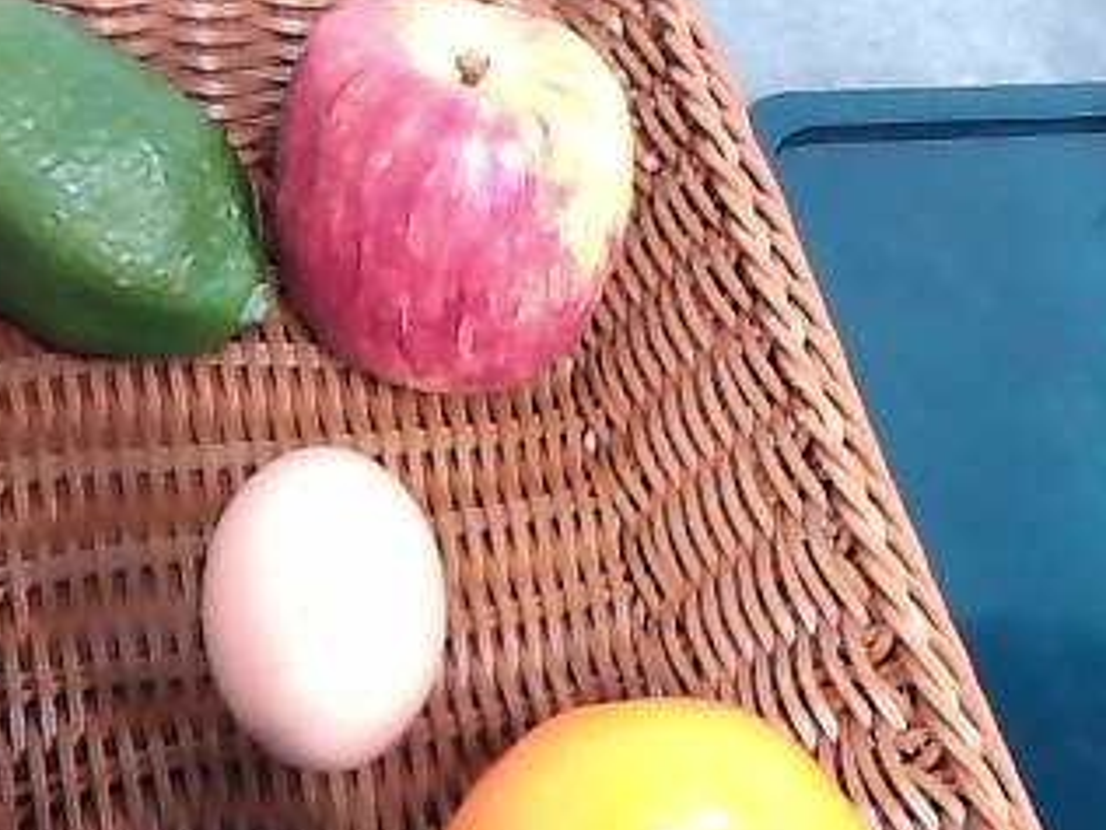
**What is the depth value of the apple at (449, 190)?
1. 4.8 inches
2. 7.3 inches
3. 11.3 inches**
3

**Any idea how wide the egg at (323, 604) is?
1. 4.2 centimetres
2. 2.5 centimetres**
1

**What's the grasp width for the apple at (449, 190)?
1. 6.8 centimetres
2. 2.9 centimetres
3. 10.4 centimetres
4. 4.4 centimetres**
1

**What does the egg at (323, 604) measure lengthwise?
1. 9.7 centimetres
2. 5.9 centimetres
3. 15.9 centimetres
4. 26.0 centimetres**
2

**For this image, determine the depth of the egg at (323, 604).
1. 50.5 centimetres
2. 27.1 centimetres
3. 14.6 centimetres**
2

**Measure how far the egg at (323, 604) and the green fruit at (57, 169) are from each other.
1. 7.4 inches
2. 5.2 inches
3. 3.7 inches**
3

